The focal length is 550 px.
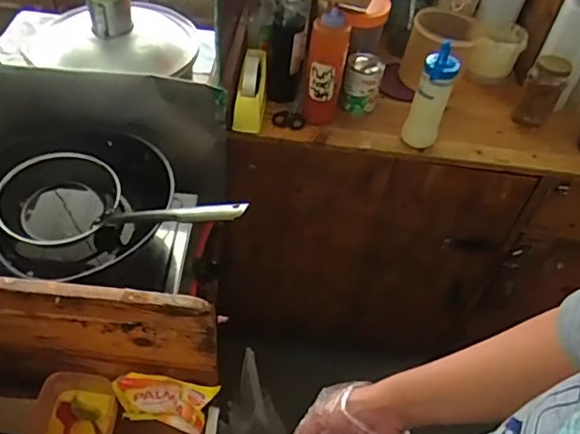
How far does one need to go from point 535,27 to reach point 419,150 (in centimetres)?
38.9

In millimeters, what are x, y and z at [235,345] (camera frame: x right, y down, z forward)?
(-148, 348, 1489)

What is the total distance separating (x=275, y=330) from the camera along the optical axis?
1.478 meters

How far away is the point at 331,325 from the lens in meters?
1.462

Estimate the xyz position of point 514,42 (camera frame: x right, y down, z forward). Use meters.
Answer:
(0.475, -0.371, 1.214)

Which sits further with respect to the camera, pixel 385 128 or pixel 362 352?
pixel 362 352

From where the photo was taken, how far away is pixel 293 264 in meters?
1.364

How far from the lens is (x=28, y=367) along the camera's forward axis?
2.406ft

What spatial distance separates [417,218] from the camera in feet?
4.010

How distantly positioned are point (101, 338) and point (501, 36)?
1053 millimetres

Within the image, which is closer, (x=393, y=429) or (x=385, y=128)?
(x=393, y=429)

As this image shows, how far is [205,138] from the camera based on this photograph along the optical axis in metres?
1.002

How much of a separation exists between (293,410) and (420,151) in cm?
82.3

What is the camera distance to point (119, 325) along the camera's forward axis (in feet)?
2.096

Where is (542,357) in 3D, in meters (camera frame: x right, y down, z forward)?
(0.227, 0.127, 0.517)

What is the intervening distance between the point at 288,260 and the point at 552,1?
2.622 ft

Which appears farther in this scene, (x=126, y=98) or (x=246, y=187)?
(x=246, y=187)

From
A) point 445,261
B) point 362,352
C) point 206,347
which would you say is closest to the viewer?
point 206,347

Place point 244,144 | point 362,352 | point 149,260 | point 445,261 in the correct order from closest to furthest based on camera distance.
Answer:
point 149,260 < point 244,144 < point 445,261 < point 362,352

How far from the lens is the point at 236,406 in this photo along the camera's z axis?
3.395 ft

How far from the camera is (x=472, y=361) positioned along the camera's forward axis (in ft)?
1.806

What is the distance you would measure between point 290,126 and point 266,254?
356 millimetres

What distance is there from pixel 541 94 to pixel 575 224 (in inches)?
11.10
